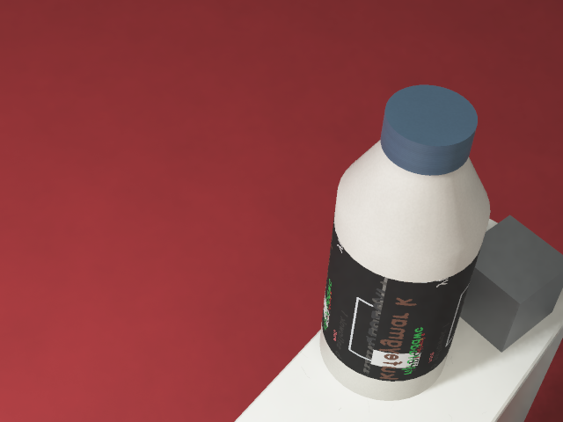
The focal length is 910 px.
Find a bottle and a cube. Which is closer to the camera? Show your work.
Bottle: at (404, 247), depth ≈ 30.4 cm
Cube: at (512, 283), depth ≈ 37.1 cm
Depths: 30.4 < 37.1
Closer to the camera: bottle
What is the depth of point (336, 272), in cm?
33.7
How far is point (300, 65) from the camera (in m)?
0.85
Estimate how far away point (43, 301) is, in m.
0.66
